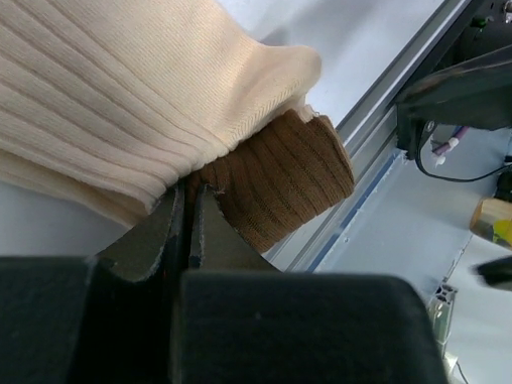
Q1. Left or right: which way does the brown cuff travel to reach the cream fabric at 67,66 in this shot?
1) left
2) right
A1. 1

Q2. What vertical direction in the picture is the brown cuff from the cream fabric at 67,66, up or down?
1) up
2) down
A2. 2

